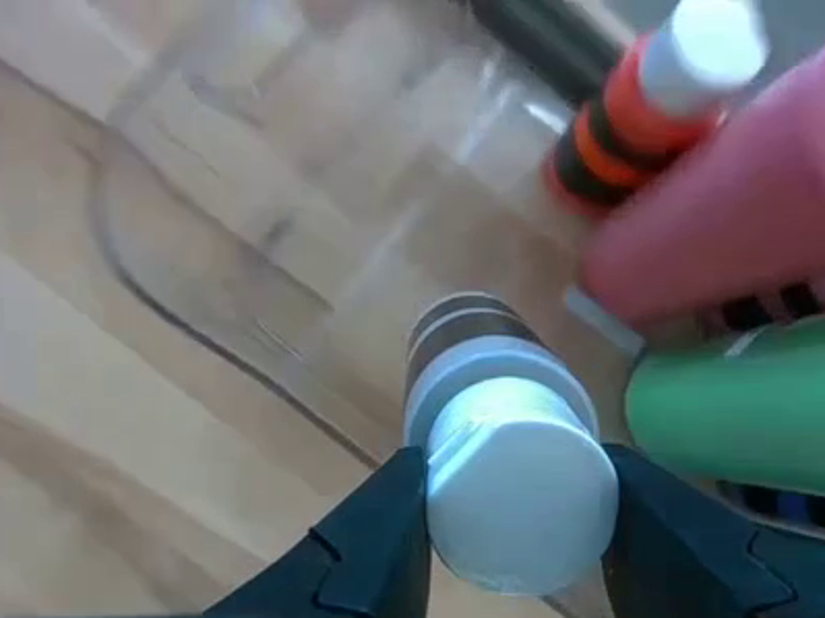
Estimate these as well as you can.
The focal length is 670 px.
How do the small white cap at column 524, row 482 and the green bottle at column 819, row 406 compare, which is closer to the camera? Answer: The small white cap, I think.
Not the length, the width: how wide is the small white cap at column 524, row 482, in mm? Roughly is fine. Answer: It measures about 26 millimetres.
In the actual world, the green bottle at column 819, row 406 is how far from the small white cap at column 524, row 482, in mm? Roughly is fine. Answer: Straight line: 97 millimetres.
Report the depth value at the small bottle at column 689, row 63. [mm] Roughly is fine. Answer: Estimated at 170 millimetres.
